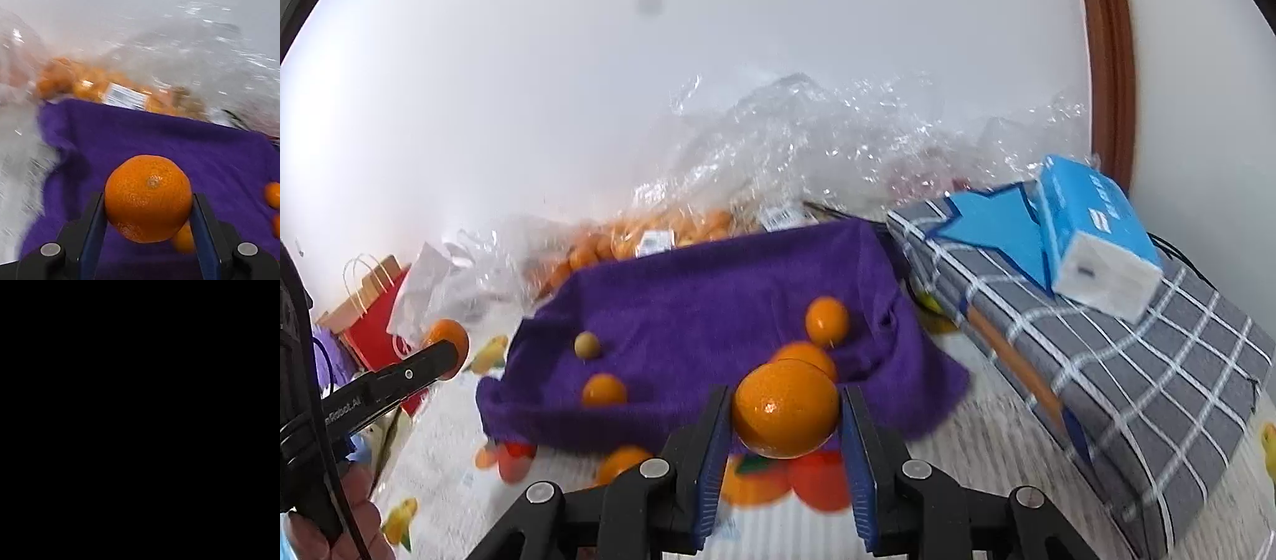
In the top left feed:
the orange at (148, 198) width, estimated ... 3.8 centimeters
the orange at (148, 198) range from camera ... 10.5 centimeters
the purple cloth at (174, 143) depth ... 36.7 centimeters
